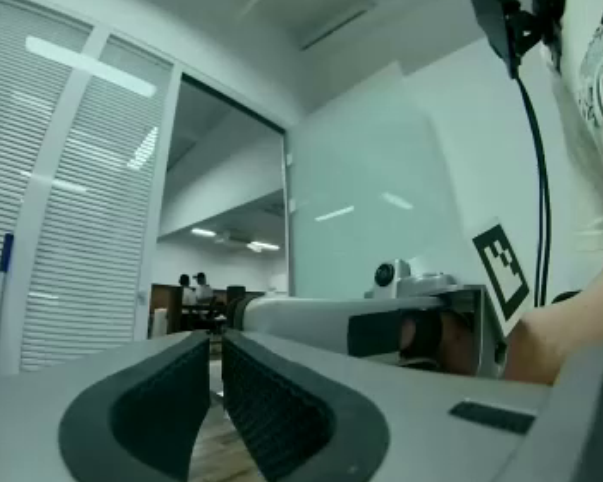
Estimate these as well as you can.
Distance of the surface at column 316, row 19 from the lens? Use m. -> about 2.211 meters
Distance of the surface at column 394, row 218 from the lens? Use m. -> about 1.363 meters
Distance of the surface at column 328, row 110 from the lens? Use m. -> about 1.629 meters
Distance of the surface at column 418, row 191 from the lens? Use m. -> about 1.310 meters
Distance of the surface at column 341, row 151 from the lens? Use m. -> about 1.561 meters
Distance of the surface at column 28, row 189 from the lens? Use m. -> about 0.548 meters
